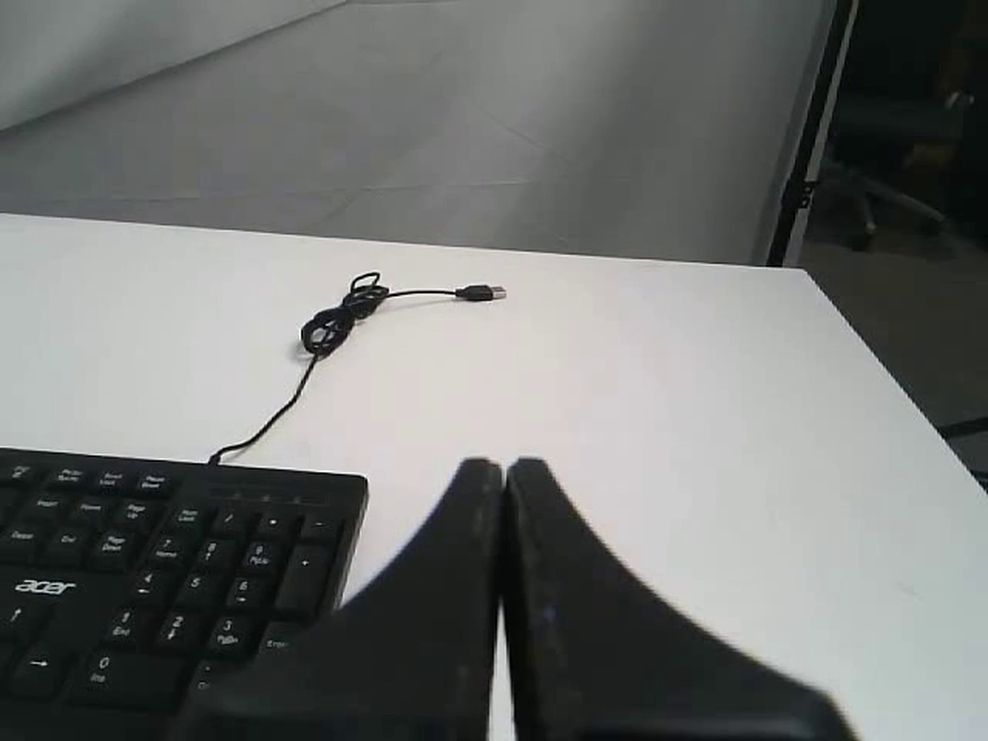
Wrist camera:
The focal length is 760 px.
The remaining forward travel before the fingers are even with the keyboard at pixel (x=156, y=575) is one hundred fifty-eight millimetres.
To point straight at the keyboard at pixel (x=156, y=575), the robot's hand shifts in its camera picture down.
I need to move sideways to line up with the keyboard at pixel (x=156, y=575), and the move is one hundred thirty-six millimetres left.
